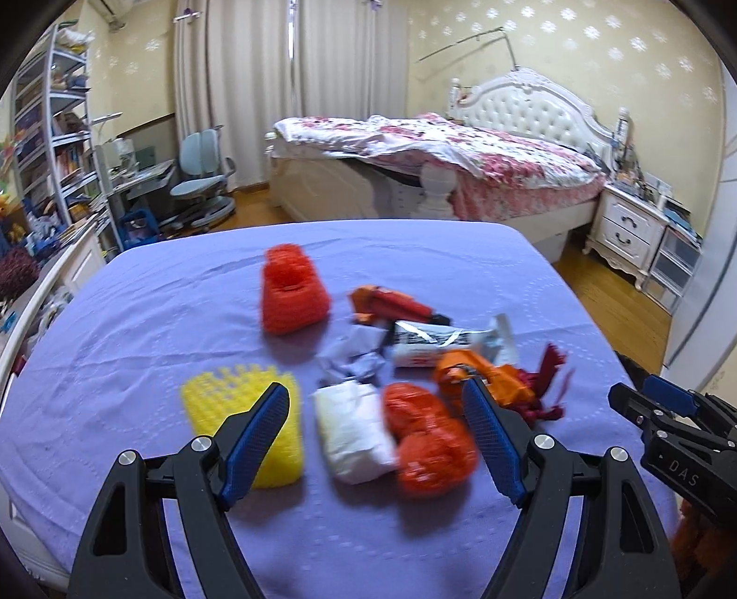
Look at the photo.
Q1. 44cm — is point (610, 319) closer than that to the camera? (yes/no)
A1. No

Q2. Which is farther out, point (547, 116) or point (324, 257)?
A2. Point (547, 116)

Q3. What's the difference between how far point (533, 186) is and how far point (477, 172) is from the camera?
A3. 21.2cm

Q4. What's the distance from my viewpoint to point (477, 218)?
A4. 81.7cm

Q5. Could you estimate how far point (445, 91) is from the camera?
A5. 256.2cm

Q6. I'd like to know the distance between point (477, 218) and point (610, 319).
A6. 102.2cm

